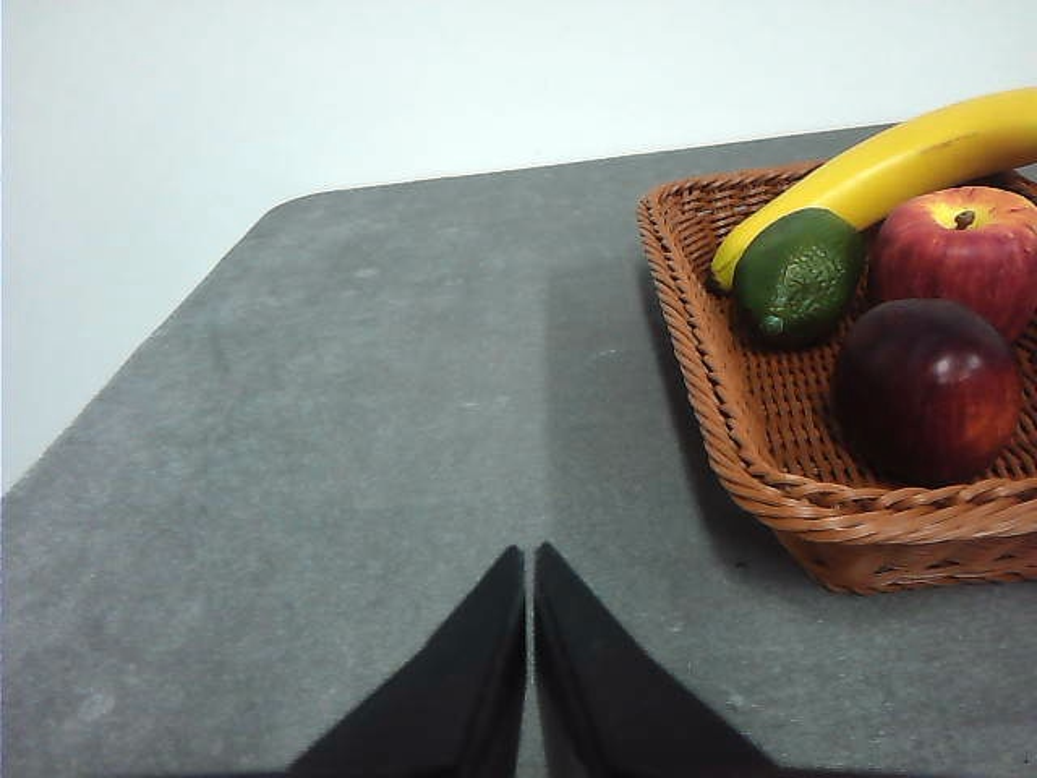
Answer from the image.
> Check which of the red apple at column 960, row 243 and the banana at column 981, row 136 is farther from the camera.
The banana is deeper.
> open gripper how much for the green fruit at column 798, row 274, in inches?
Around 2.1 in across.
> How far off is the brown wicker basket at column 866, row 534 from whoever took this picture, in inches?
Approximately 7.9 in.
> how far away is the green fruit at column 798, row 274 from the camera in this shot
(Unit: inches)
Estimated at 13.2 in.
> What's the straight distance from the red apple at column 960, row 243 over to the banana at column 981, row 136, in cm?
10.0 cm or so.
